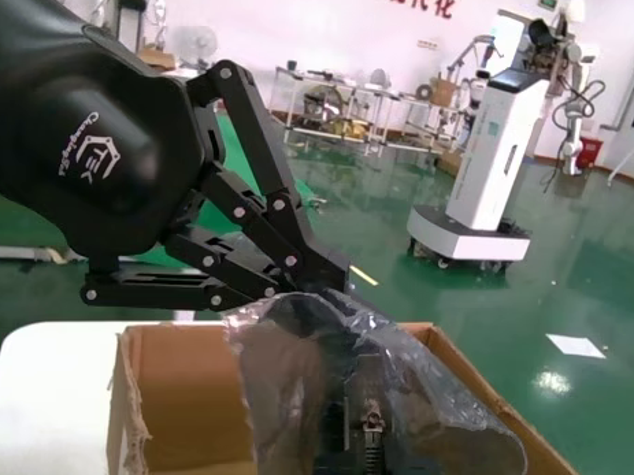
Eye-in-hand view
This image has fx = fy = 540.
Input: Find how much deeper pixel (497,75) is than pixel (34,366) in this image. Round it.
Output: 2.4m.
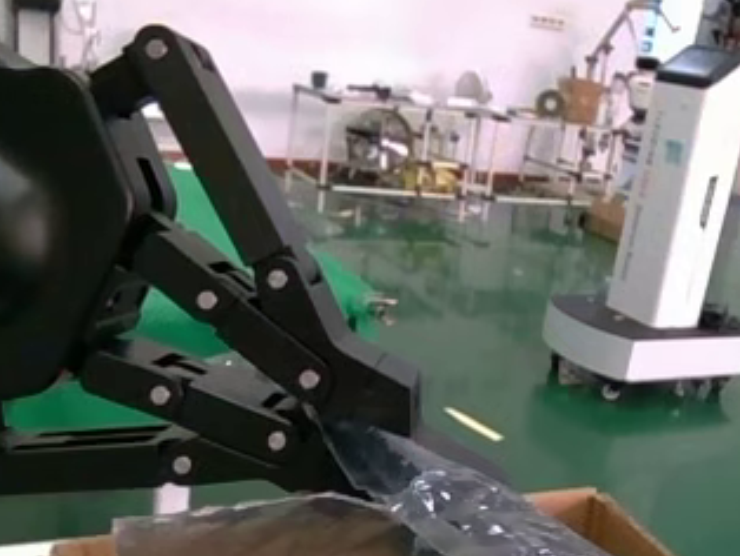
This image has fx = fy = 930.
Input: Find how much deeper pixel (576,222) is than pixel (722,192) in this image. Round it.
Output: 3.3m.
